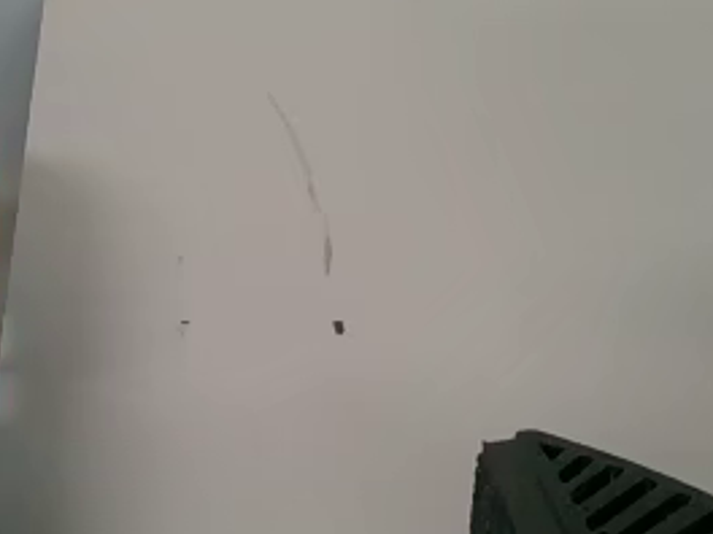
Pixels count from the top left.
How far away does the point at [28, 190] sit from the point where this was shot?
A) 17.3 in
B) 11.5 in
A)
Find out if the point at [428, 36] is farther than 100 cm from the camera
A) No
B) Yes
A)
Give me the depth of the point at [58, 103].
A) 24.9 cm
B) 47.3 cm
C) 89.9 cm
B)
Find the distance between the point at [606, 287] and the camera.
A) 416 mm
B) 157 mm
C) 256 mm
A)
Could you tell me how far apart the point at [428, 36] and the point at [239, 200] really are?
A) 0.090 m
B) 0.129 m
B)
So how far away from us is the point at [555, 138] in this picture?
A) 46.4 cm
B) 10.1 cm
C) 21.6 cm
A)
